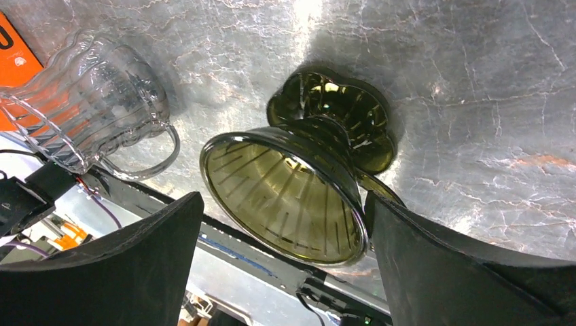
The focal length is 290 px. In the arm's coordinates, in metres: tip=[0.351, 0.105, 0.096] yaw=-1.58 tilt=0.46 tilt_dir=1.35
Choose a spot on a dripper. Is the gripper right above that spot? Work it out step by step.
Dripper: pixel (292, 190)
Going straight down, the gripper lands at: (329, 122)
Error right in the image ~ -0.007 m
Error up in the image ~ -0.026 m
Image right, in the arm's axes = (cos(yaw), sin(yaw)) = (cos(-1.58), sin(-1.58)) = (-0.009, -1.000)
Image up, in the arm's axes = (-sin(yaw), cos(yaw)) = (1.000, -0.009)
Move = error right * image right + error up * image up = -0.007 * (-0.009, -1.000) + (-0.026) * (1.000, -0.009) = (-0.026, 0.007) m
Target = tip + move = (0.351, 0.105) + (-0.026, 0.007) = (0.325, 0.112) m
Length of the move = sqrt((-0.026)**2 + 0.007**2) = 0.027 m
Lined up (within 0.02 m)? 0.027 >= 0.02, so no
